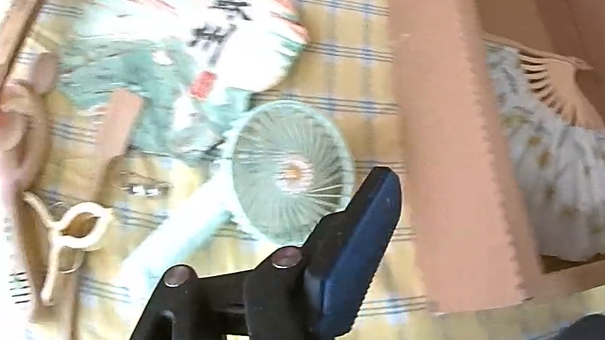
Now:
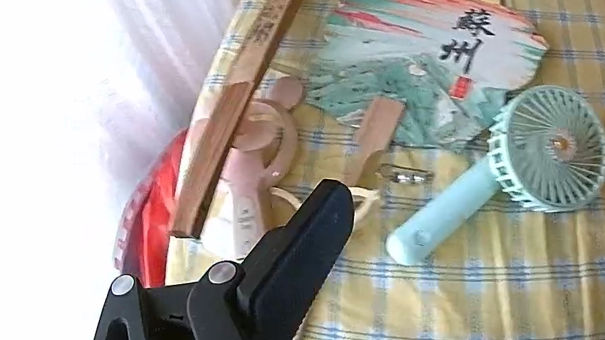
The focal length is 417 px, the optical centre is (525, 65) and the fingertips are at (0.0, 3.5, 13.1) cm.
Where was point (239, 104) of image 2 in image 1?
out of view
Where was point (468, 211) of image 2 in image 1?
[198, 238]
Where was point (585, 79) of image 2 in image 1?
[344, 82]
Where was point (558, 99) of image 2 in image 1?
[292, 116]
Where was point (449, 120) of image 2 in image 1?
[187, 125]
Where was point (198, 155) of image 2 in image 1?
out of view
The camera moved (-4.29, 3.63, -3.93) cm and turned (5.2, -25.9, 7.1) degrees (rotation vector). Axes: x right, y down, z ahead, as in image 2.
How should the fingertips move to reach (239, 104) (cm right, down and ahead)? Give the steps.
Match in image 1: out of view, so can't triangulate
Depth by eye ≈ 23.2 cm
Right of the camera ≈ -19.4 cm
Down from the camera ≈ 2.7 cm
Offset = (right, down, depth) − fingertips = (-19.4, 2.7, 23.2) − (0.0, 3.5, 13.1) = (-19.4, -0.8, 10.1) cm
Is that point where the fingertips would close? no
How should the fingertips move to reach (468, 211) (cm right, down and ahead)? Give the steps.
Match in image 1: (198, 238)
Lens distortion: too large to triangulate
Depth by eye ≈ 24.6 cm
Right of the camera ≈ -3.6 cm
Down from the camera ≈ 9.1 cm
Offset = (right, down, depth) − fingertips = (-3.6, 9.1, 24.6) − (0.0, 3.5, 13.1) = (-3.6, 5.6, 11.5) cm
Is that point where the fingertips would close? no
